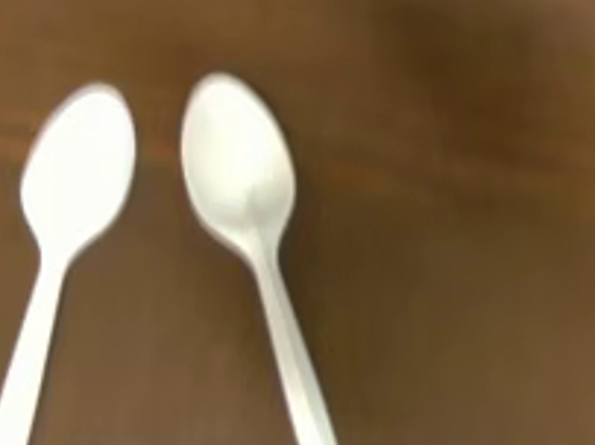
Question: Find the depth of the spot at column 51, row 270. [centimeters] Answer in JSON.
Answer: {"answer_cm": 34.9}

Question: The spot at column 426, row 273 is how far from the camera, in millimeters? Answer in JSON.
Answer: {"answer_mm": 345}

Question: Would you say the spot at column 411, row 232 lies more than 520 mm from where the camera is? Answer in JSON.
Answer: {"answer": false}

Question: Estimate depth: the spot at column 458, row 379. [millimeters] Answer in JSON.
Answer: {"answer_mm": 332}

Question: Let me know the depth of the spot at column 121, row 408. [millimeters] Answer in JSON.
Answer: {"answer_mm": 334}

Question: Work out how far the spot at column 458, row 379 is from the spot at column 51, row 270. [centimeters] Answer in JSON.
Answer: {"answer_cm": 14.8}

